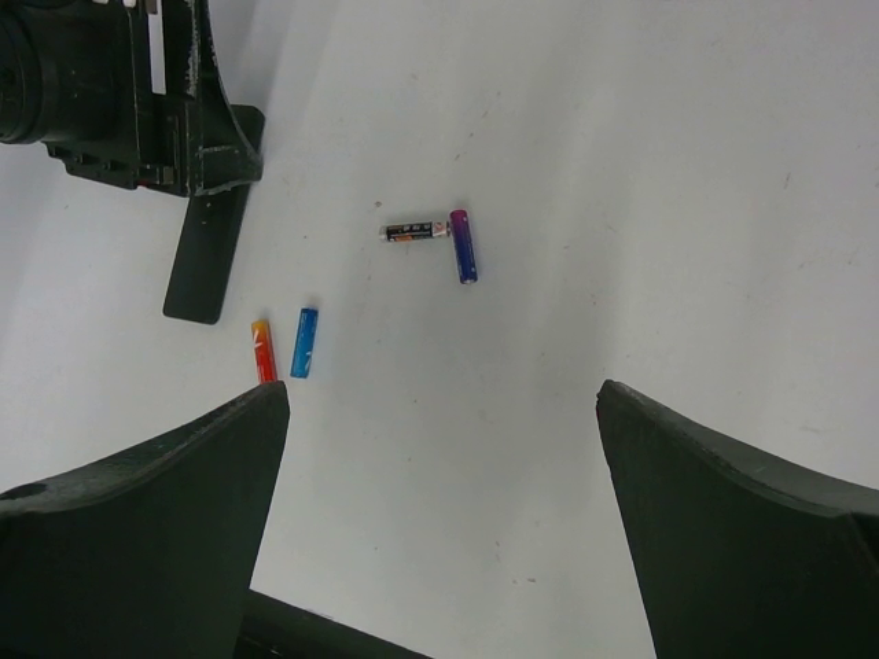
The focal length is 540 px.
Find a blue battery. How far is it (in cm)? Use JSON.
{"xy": [306, 332], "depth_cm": 32.8}
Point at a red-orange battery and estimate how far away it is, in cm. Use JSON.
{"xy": [261, 330], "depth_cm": 33.7}
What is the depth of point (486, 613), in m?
0.286
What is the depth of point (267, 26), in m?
0.379
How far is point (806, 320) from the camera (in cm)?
26.3
